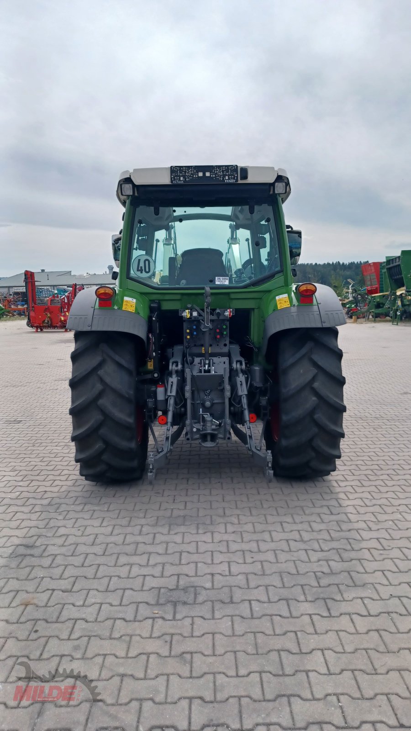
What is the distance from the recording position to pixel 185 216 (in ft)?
14.2

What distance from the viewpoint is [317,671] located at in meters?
2.11

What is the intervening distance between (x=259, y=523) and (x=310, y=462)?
0.76m

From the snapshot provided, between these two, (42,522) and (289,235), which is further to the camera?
(289,235)

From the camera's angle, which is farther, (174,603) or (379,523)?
(379,523)

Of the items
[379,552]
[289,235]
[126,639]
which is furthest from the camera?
[289,235]

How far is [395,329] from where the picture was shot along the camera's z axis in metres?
19.7

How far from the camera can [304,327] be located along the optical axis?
3.80 m

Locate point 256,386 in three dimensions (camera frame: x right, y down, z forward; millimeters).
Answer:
(436, 182, 4164)

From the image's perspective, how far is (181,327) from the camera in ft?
15.2

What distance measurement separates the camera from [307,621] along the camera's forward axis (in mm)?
2416

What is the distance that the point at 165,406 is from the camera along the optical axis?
4.12m

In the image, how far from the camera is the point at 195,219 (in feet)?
14.3

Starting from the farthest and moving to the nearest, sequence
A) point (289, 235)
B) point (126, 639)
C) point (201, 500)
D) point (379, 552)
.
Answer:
point (289, 235) → point (201, 500) → point (379, 552) → point (126, 639)

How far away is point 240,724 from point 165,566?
3.65ft

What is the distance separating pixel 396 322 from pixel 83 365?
67.7ft

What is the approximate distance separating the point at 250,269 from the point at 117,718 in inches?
132

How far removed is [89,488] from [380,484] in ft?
8.09

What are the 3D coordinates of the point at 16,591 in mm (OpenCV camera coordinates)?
(-1051, 1254, 2699)

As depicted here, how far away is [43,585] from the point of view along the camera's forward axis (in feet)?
9.00

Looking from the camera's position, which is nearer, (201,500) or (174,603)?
(174,603)

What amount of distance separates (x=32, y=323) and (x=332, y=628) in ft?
68.5

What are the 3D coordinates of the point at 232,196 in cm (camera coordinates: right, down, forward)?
(23, -143, 412)
